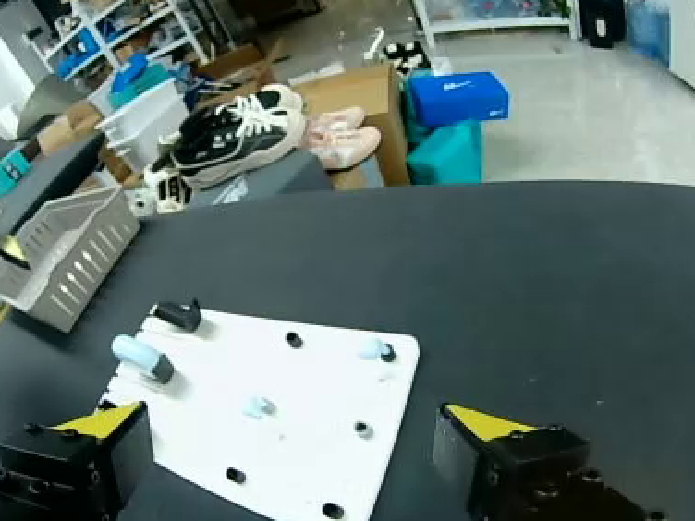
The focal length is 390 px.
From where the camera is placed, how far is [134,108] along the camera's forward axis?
1503 millimetres

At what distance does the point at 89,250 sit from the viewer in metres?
0.477

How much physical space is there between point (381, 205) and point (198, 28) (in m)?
3.490

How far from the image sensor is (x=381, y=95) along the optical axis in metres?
1.116

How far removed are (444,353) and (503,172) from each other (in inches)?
55.09

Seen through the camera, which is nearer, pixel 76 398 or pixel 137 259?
pixel 76 398

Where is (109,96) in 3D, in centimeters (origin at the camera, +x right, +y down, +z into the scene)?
(-164.1, -118.7, 221.2)

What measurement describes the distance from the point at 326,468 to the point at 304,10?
521.0 cm

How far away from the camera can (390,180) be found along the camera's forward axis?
1200 millimetres

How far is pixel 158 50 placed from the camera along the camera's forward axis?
119.67 inches

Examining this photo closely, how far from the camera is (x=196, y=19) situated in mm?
2826

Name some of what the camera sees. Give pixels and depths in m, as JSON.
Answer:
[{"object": "board", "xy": [305, 470], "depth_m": 0.242}, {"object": "box", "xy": [74, 248], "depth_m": 0.447}]

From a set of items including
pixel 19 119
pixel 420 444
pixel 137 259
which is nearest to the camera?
pixel 420 444

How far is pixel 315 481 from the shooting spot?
235mm

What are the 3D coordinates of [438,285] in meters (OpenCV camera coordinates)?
(0.078, 0.021, 0.324)

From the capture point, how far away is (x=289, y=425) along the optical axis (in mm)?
269

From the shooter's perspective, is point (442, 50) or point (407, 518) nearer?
point (407, 518)

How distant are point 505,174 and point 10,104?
5068 millimetres
